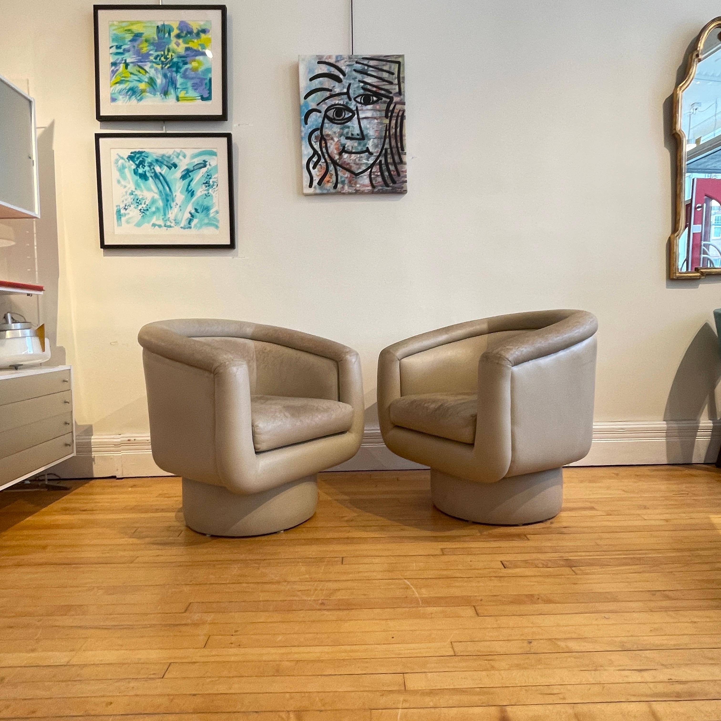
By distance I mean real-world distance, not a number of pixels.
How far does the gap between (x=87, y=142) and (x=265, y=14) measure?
1165mm

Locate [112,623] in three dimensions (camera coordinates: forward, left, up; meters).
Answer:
(1.50, 0.67, -0.71)

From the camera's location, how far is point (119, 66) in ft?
9.54

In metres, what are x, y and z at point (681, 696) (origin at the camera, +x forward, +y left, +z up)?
(1.16, -0.67, -0.70)

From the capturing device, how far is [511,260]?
10.1ft

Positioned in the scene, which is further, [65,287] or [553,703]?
[65,287]

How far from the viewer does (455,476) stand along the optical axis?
7.25 ft

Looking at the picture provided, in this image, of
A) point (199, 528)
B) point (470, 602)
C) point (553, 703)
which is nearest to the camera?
point (553, 703)

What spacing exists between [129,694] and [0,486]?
54.3 inches

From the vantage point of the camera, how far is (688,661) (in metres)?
1.28

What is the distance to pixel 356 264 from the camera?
10.00 ft

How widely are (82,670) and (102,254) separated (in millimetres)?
2259

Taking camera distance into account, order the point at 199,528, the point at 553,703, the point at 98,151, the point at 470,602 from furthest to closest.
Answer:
the point at 98,151 > the point at 199,528 > the point at 470,602 > the point at 553,703

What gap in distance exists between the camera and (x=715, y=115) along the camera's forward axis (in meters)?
3.01

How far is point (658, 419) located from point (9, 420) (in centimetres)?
321

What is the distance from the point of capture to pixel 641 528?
83.7 inches

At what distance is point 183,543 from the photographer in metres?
2.05

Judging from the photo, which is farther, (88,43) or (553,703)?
(88,43)

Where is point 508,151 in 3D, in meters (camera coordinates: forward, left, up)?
(3.04, -0.81, 1.14)

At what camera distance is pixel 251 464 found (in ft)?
6.25

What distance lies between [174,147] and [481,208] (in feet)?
5.50

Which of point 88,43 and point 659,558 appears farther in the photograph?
point 88,43

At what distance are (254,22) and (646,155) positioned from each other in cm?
224
